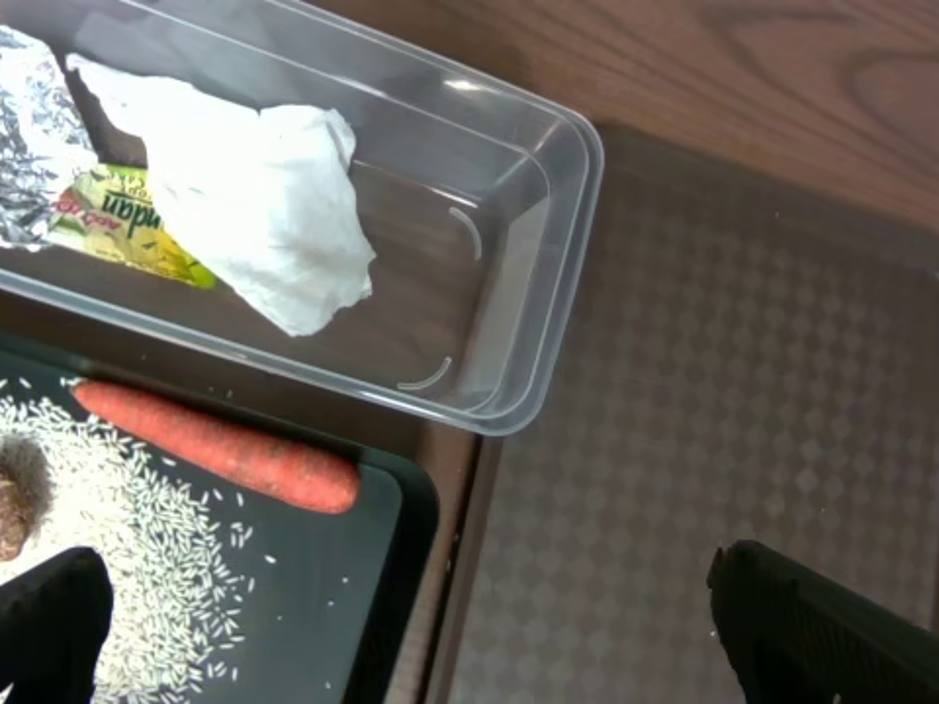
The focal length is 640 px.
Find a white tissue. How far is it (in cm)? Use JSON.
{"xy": [255, 198], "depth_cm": 29.0}
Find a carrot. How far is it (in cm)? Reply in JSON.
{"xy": [255, 458], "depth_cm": 28.3}
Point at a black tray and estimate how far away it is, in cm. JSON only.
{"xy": [323, 618], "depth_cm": 30.4}
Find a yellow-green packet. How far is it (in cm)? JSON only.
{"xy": [106, 221], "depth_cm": 29.1}
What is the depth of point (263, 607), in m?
0.299
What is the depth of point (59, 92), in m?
0.289
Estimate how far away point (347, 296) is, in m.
0.309
